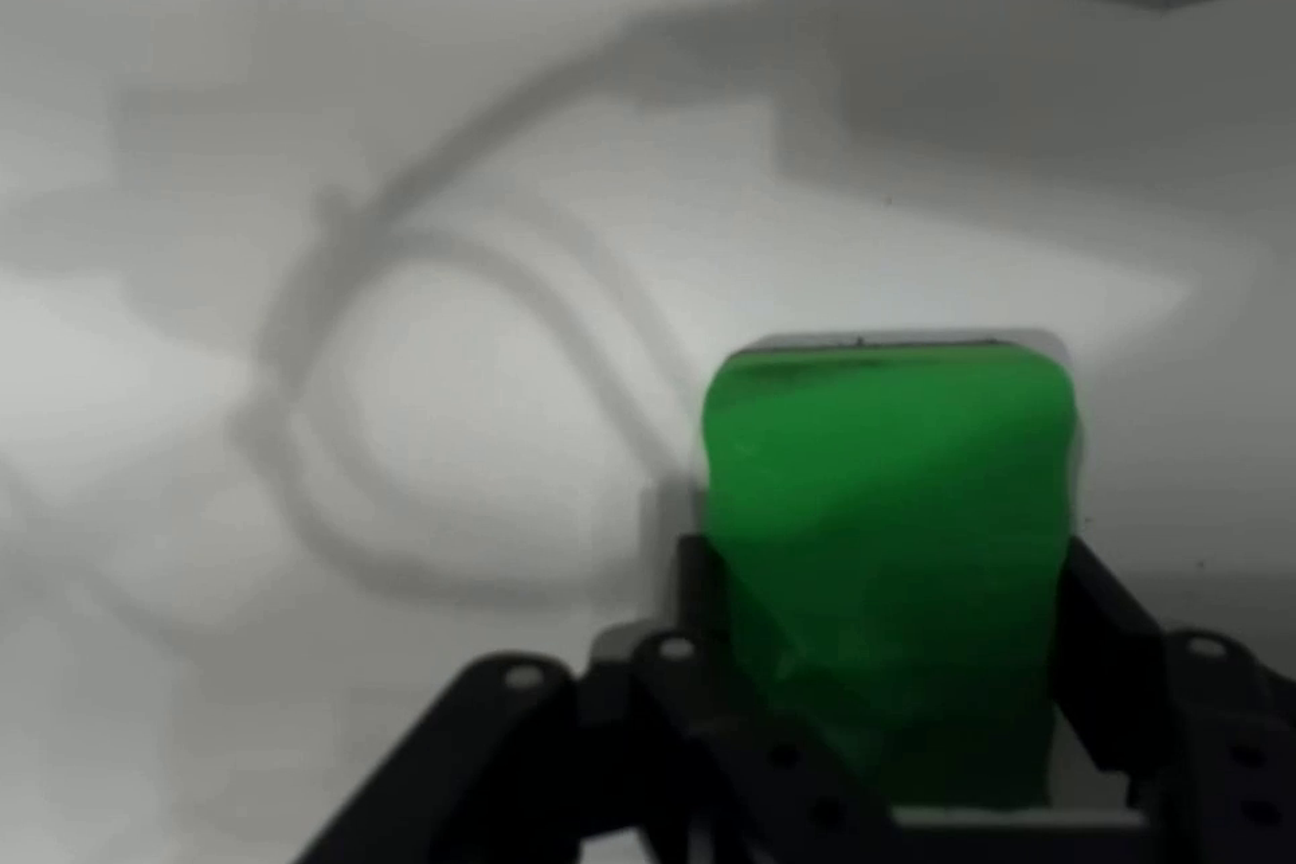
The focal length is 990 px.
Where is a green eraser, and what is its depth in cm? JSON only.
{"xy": [887, 448], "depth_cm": 15.0}
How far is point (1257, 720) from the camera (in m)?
0.102
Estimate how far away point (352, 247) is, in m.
0.172
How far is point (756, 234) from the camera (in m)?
0.163
